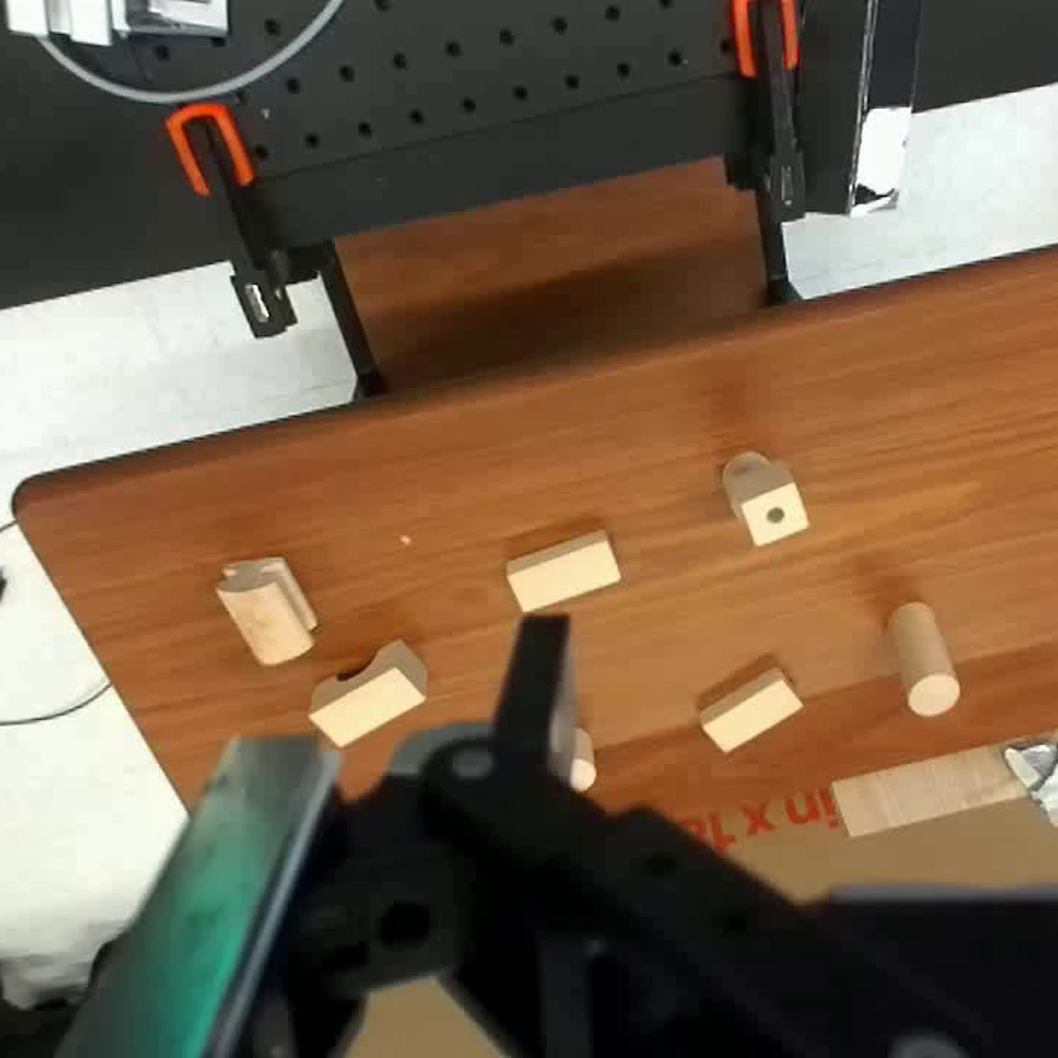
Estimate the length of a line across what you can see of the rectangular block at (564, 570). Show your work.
Real span ≈ 6.1 cm
Endpoints: (512, 588), (614, 554)
Apparent span = √((614 − 512)² + (588 − 554)²) = 108 px
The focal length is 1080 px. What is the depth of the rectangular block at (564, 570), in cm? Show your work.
Distance = focal length × real span ÷ apparent span = 1080 × 6.1 ÷ 108 = 61.0 cm
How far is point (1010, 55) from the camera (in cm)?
54.8
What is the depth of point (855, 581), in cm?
65.6
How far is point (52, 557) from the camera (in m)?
0.582
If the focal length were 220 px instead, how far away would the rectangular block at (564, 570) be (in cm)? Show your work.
Distance = focal length × real span ÷ apparent span = 220 × 6.1 ÷ 108 = 12.4 cm
